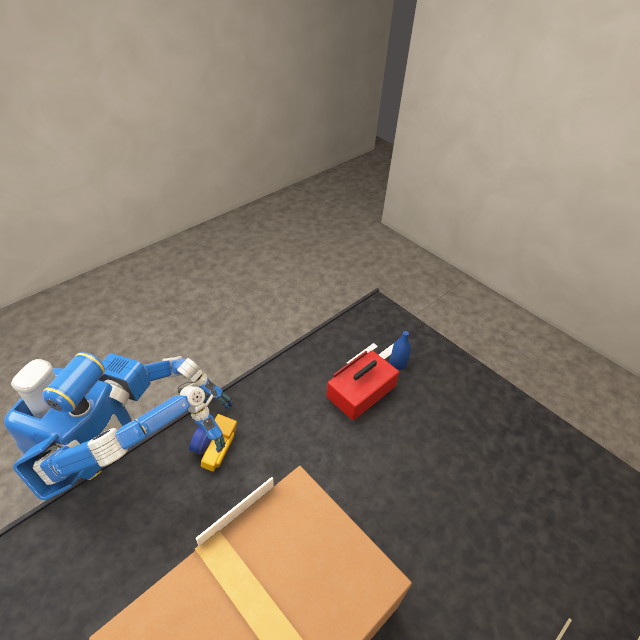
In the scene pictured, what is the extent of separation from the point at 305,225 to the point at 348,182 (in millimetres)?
960

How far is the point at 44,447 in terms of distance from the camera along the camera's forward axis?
5.486ft

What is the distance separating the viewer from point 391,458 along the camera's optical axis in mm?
2052

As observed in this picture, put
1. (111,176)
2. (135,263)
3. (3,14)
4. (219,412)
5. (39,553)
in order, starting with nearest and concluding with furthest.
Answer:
(39,553), (219,412), (3,14), (111,176), (135,263)

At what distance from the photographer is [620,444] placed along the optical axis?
3.132m

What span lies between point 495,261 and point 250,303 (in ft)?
6.706

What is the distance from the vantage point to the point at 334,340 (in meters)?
2.509

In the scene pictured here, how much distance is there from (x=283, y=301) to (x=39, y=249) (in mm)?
1899

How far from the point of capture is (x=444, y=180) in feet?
13.074

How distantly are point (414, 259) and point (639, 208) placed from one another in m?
1.794

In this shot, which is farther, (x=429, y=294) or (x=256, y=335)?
(x=429, y=294)

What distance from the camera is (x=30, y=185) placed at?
11.096 feet

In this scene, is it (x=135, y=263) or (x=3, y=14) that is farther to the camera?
(x=135, y=263)

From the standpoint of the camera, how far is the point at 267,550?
151.4 cm

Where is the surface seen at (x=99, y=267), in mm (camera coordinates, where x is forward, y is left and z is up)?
(4117, 1882, 448)

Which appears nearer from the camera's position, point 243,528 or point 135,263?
point 243,528

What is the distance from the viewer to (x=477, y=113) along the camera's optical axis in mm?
3498

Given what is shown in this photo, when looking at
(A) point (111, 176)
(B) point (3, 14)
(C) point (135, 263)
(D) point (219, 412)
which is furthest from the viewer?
(C) point (135, 263)

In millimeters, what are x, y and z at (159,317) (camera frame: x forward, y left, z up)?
(3739, 1244, 19)

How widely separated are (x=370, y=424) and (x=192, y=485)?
79.7 centimetres

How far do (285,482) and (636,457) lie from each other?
2.570 m

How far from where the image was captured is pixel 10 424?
1798 millimetres

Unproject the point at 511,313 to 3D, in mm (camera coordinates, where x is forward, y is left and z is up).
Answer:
(3950, -1568, 53)
